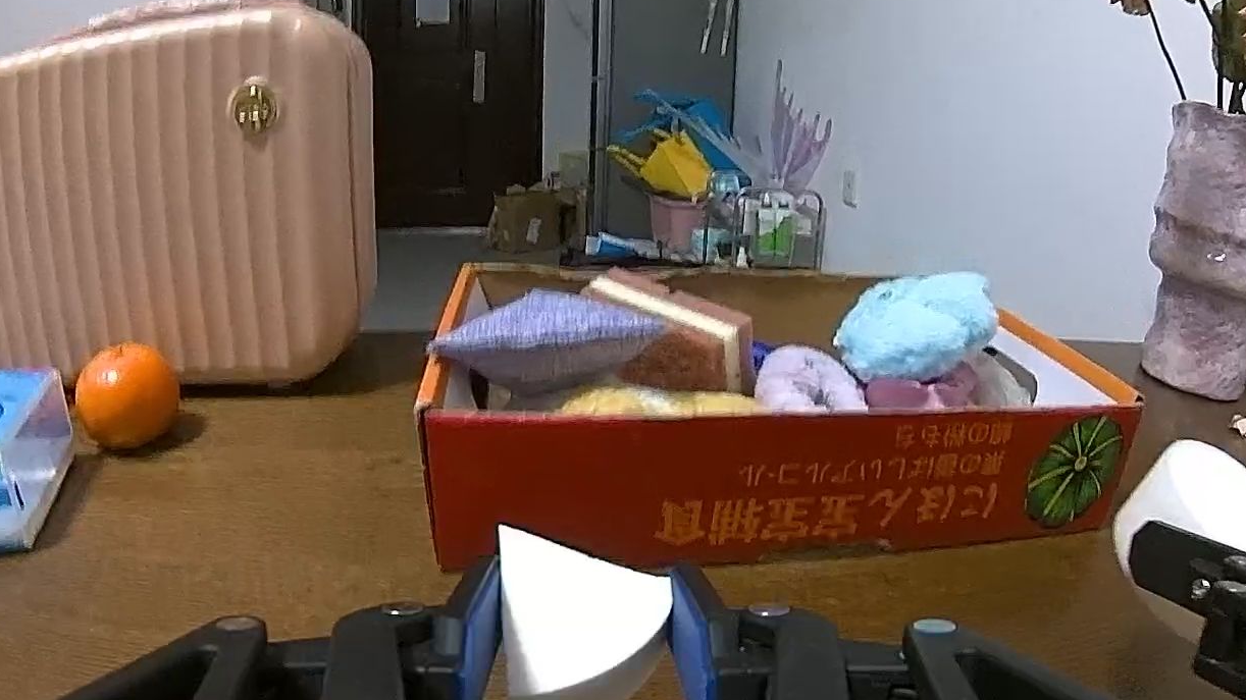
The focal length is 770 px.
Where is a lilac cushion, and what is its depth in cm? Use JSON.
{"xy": [543, 339], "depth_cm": 30.8}
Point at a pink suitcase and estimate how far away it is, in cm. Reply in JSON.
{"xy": [164, 174], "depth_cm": 38.9}
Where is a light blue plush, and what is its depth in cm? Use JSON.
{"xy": [906, 326], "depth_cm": 35.0}
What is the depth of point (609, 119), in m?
2.876
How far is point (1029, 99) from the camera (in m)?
1.049
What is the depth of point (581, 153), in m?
4.661
